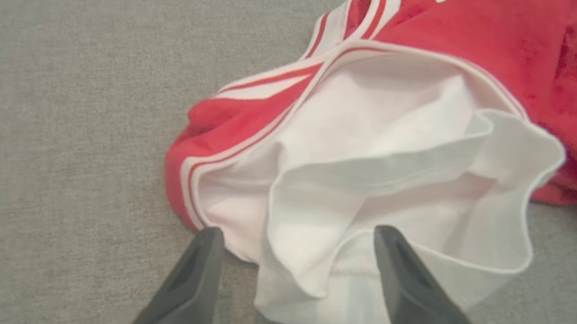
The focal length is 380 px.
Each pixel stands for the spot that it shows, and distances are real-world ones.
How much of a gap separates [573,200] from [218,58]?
0.203 m

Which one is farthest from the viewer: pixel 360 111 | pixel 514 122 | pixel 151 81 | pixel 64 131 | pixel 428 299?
pixel 151 81

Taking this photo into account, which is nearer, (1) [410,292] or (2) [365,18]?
(1) [410,292]

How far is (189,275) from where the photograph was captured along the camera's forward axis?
0.277 feet

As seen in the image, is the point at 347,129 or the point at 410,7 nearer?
the point at 347,129

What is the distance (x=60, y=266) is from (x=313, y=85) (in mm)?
114

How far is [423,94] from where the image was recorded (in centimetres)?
14.7

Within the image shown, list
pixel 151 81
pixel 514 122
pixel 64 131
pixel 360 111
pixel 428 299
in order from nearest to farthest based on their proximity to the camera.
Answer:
pixel 428 299, pixel 514 122, pixel 360 111, pixel 64 131, pixel 151 81

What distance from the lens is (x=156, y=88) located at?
19.6cm

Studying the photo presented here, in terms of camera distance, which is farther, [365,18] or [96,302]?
[365,18]

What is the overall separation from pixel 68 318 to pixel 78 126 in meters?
0.087

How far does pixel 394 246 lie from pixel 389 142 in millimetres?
48

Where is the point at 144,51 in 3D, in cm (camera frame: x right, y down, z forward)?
(-7.6, -5.8, 21.2)

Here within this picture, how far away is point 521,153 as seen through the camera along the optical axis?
0.120 m

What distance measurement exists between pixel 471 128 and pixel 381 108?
0.033 metres

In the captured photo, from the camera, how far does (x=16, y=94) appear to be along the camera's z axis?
0.599 feet

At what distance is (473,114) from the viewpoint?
133 mm

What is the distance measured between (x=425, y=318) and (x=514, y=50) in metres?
0.148

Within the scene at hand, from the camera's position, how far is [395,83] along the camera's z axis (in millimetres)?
149

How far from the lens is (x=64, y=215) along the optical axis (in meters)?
0.149

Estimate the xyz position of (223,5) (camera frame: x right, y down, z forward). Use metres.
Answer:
(-0.041, -0.098, 0.252)

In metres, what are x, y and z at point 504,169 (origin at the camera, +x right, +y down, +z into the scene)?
(0.072, 0.002, 0.124)

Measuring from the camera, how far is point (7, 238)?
0.140 metres
